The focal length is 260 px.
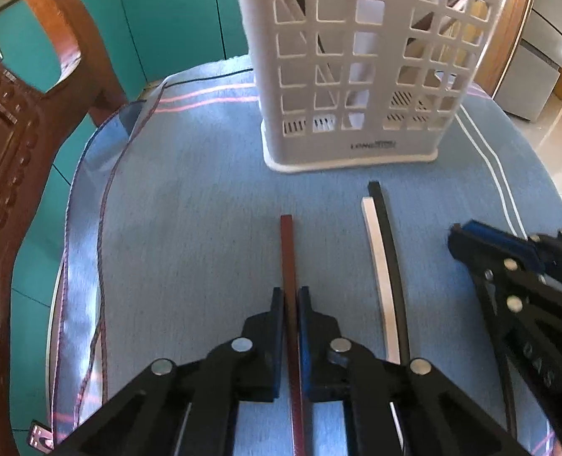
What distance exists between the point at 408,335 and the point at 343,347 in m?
0.065

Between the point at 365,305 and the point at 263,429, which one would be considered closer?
the point at 263,429

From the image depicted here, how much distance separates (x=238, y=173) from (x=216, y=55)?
3.807 ft

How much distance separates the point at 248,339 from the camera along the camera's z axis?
78 millimetres

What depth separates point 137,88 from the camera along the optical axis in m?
0.961

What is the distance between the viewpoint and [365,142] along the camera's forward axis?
0.156 meters

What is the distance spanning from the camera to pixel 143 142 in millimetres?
175

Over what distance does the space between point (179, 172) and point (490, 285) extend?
0.210m

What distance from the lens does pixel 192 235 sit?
5.70 inches

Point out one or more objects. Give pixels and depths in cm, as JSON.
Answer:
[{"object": "reddish-brown chopstick", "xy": [288, 251], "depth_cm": 14.0}, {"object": "white chopstick", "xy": [378, 256], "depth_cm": 13.6}, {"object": "white utensil basket", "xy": [363, 88], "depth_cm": 11.8}, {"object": "black chopstick", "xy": [388, 230], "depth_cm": 14.3}, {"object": "counter", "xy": [183, 222], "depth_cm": 14.9}]

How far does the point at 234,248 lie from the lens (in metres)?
0.142

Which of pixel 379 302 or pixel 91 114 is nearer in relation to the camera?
pixel 379 302

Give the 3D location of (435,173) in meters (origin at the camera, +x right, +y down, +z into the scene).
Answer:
(0.114, -0.041, 0.164)

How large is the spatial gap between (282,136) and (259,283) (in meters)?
0.085

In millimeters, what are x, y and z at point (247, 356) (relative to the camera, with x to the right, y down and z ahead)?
(-11, 39, 71)

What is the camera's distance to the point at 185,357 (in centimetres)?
11.1

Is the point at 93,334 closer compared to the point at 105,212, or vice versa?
the point at 93,334

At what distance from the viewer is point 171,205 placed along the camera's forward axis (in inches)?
6.05
